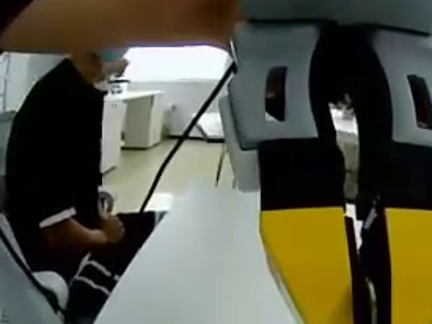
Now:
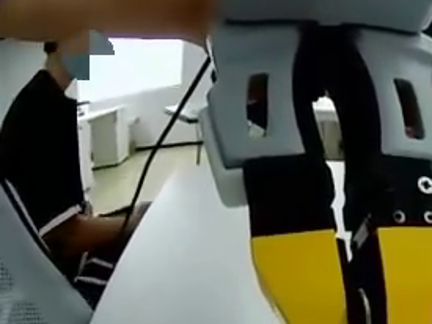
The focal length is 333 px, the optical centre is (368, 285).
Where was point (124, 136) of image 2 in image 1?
[158, 121]
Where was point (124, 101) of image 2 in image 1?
[163, 87]
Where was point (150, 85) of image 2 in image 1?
[189, 76]
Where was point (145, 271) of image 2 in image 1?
[132, 314]
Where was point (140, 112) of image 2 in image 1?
[177, 100]
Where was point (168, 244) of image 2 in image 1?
[160, 285]
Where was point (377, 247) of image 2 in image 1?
moved
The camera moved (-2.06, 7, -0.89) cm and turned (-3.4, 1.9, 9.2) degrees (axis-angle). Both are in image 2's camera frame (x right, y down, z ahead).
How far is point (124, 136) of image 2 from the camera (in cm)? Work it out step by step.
In image 1: (158, 121)
Lens distortion: too large to triangulate
Depth ≈ 298.4 cm
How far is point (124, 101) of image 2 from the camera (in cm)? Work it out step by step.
In image 1: (163, 87)
Lens distortion: too large to triangulate
Depth ≈ 290.3 cm
